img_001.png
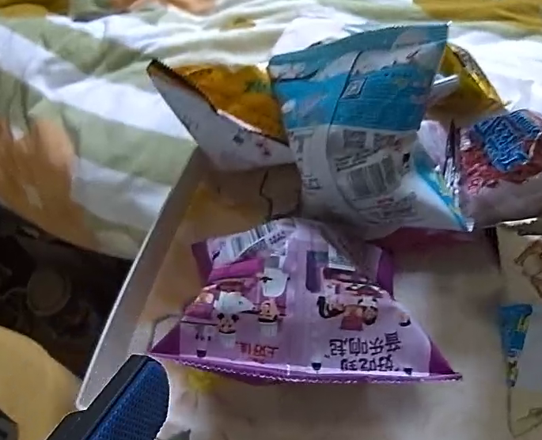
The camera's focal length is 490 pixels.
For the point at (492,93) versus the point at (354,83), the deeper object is the point at (492,93).
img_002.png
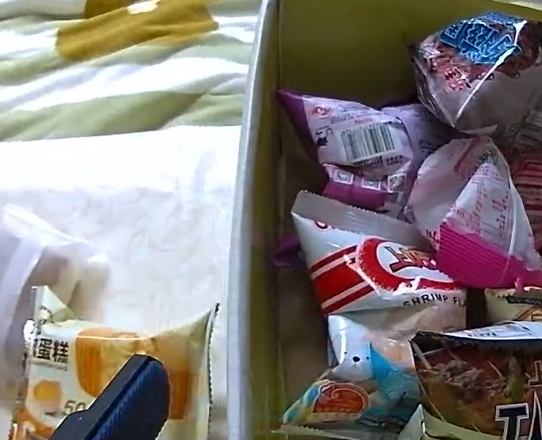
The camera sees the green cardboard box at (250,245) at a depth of 18.2 cm.
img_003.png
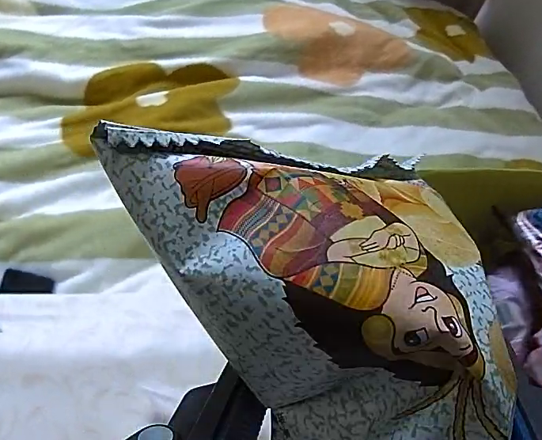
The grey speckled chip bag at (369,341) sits 7.5 cm from the camera.
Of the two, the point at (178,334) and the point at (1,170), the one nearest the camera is the point at (178,334).
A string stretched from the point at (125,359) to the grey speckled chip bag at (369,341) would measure 29.7 cm.
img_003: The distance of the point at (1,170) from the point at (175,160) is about 65.6 cm.
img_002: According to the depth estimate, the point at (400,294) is 20.2 cm from the camera.
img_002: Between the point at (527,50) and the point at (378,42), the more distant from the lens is the point at (378,42).
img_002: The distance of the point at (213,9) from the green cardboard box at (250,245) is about 65.2 cm.
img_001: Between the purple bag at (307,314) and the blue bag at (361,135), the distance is 9.4 cm.
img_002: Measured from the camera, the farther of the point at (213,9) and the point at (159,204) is the point at (213,9).
